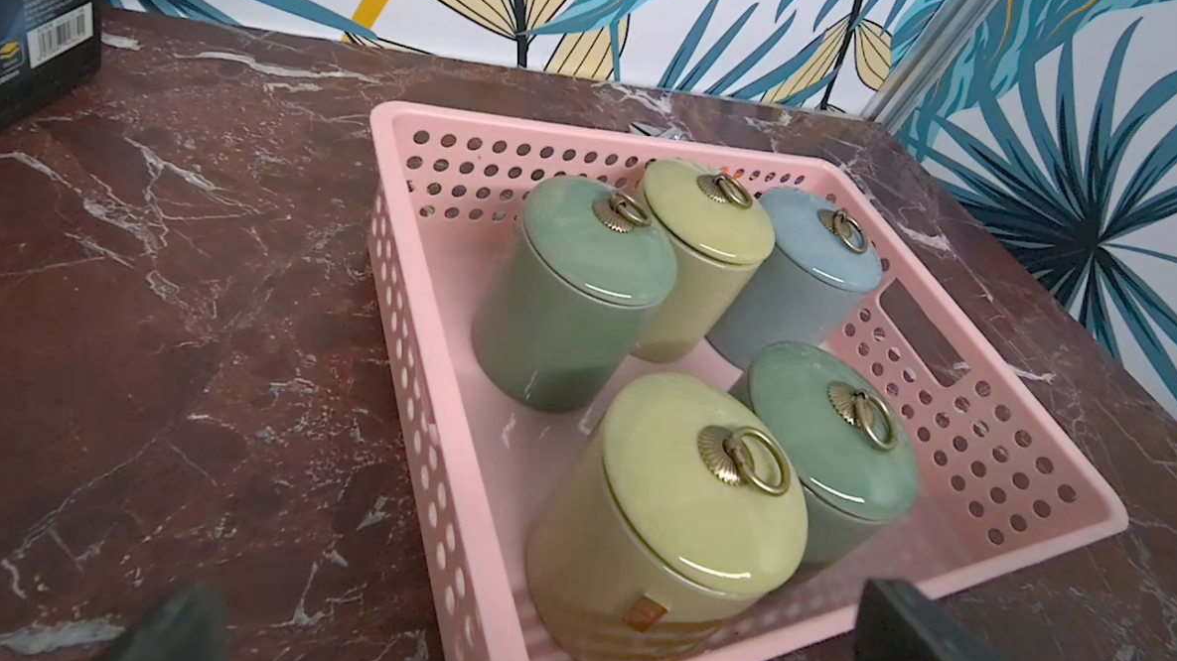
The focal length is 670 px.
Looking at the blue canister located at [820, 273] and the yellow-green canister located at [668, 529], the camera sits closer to the yellow-green canister.
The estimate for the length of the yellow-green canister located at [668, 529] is 114 mm.
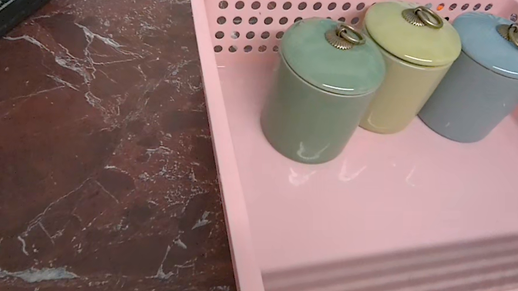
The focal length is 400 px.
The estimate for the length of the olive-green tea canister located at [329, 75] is 108 mm.
